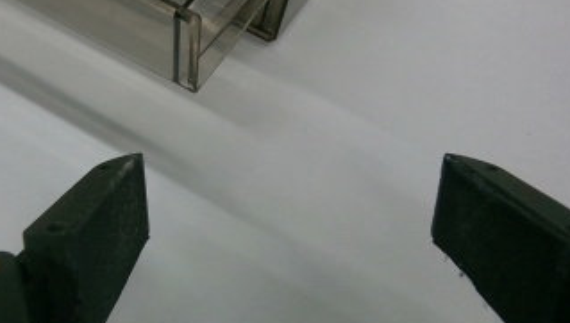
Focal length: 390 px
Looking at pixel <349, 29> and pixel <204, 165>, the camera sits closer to pixel <204, 165>.
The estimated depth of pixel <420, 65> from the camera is 21 cm.
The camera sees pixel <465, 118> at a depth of 19 cm.
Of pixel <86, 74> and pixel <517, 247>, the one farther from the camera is pixel <86, 74>.
